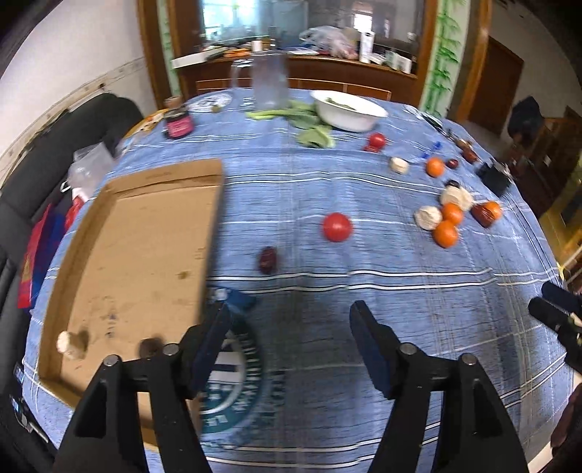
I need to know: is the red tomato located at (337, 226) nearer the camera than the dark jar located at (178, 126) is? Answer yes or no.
yes
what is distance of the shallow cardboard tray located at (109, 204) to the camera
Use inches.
10.2 in
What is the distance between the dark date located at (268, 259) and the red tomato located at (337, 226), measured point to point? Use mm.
75 mm
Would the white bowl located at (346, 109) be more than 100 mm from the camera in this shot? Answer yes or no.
yes
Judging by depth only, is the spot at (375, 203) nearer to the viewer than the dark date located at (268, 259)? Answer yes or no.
no
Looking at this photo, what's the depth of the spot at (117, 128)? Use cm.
80.9 cm
